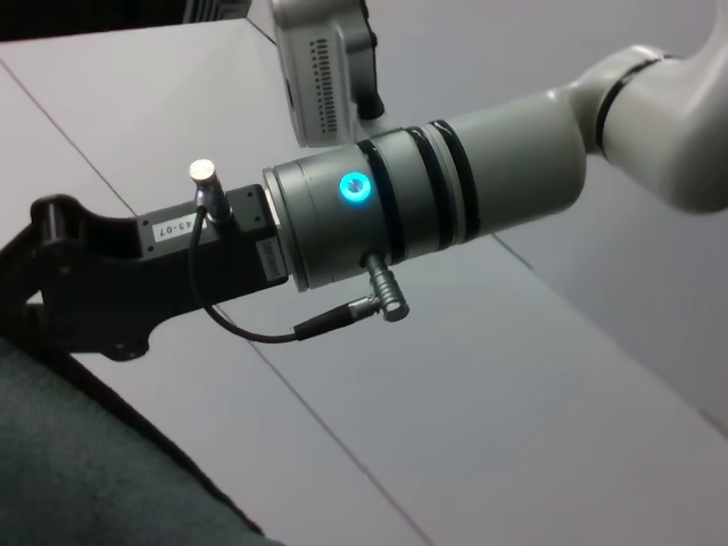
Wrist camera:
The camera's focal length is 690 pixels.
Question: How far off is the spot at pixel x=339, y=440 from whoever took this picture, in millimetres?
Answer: 600mm

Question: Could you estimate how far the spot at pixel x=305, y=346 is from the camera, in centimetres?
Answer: 65.4cm

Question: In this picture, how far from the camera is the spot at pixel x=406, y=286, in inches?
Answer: 29.8in

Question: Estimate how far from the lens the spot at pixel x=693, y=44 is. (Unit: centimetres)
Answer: 67.3cm

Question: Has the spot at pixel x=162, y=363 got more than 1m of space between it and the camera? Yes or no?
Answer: no

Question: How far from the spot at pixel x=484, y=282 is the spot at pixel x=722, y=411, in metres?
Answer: 0.290m

